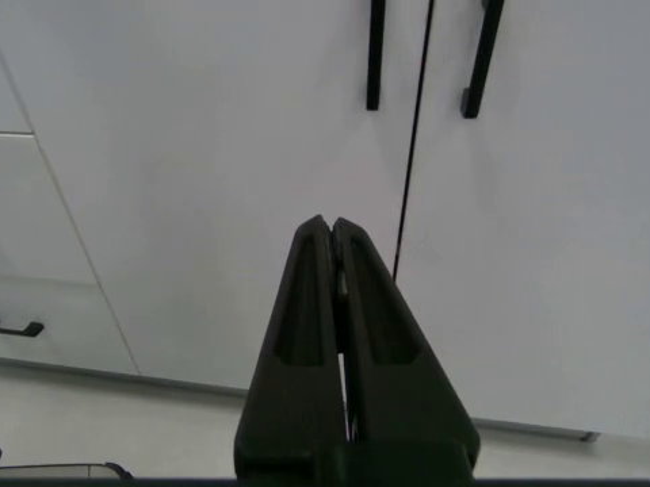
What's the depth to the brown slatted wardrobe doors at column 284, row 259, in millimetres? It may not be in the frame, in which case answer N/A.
N/A
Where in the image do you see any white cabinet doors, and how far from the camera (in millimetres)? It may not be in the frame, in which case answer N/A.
column 207, row 161, 443 mm
